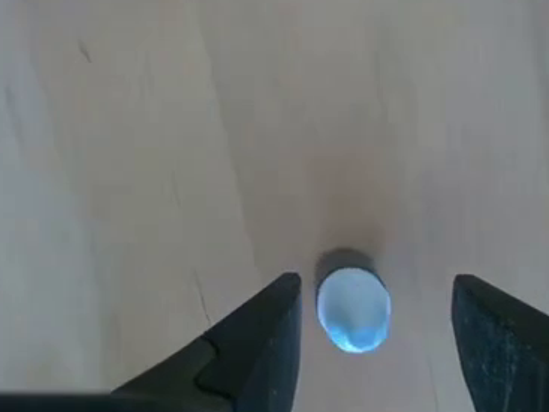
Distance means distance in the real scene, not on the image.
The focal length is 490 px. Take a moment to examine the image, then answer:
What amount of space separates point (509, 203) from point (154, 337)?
4.54 inches

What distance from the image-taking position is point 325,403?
15.1cm

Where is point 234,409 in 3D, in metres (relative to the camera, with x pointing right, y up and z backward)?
(-0.005, -0.027, -0.064)

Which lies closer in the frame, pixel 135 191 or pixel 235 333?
pixel 235 333

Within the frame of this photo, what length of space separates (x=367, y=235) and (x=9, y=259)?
0.351 feet

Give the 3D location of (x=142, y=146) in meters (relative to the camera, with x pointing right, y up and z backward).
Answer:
(-0.038, 0.017, -0.146)

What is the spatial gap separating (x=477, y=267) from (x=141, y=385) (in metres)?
0.112

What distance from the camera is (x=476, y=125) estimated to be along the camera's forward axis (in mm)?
139

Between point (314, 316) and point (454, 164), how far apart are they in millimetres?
62

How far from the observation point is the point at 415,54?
0.138 m

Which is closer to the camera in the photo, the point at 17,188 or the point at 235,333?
the point at 235,333

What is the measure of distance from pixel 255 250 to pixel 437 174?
0.059 metres

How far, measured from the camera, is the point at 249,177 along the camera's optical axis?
0.145 meters

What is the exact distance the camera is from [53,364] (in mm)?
155

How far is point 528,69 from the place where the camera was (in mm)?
136

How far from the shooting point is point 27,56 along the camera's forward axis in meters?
0.146

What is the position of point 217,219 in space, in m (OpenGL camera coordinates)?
(-0.016, -0.004, -0.147)

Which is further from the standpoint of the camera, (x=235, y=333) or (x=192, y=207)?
(x=192, y=207)

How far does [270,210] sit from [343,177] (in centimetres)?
2.4

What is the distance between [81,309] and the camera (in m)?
0.153

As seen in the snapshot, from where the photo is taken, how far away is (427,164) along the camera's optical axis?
0.141 m
